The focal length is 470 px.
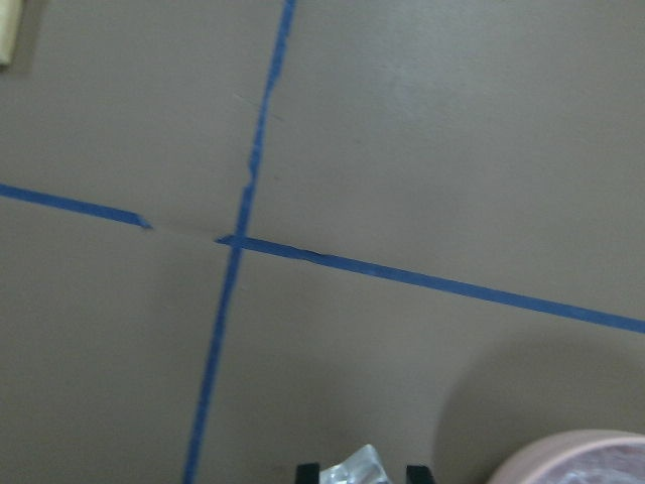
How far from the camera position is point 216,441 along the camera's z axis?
0.377 meters

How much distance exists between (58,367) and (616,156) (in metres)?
0.489

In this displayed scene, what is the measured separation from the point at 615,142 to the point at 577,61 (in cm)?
7.4

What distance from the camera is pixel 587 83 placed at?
38.3 centimetres

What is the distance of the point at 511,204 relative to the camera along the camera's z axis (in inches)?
14.97

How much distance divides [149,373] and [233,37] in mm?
288

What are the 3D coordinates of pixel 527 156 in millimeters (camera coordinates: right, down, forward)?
(167, -69, 382)

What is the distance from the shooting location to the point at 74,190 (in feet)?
1.284

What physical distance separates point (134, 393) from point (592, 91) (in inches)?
17.74

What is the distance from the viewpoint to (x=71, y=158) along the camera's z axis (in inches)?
15.46

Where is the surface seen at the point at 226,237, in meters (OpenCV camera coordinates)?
(-0.081, -0.003, 0.385)

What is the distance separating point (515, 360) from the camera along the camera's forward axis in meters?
0.374

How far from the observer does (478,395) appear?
37.3 centimetres

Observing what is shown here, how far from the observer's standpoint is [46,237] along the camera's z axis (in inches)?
15.36

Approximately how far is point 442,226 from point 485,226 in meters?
0.034

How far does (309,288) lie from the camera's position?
1.252 ft

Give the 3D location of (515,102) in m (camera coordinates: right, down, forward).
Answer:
(0.158, -0.114, 0.384)

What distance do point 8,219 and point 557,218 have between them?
17.97 inches
